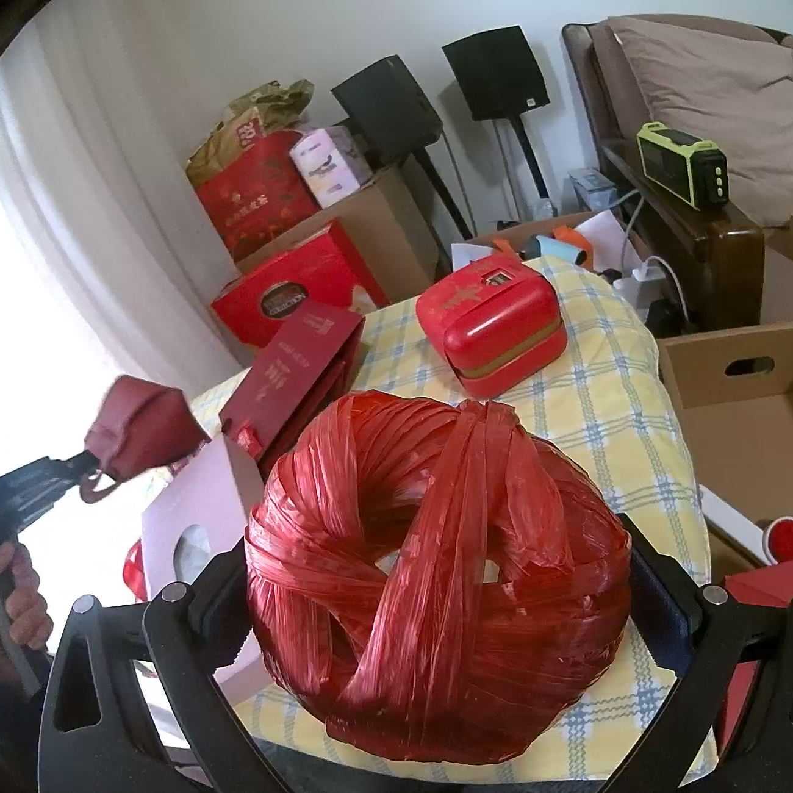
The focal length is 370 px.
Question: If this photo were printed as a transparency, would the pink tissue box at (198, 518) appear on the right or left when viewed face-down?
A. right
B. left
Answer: A

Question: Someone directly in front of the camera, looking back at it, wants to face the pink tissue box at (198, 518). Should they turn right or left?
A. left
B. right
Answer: B

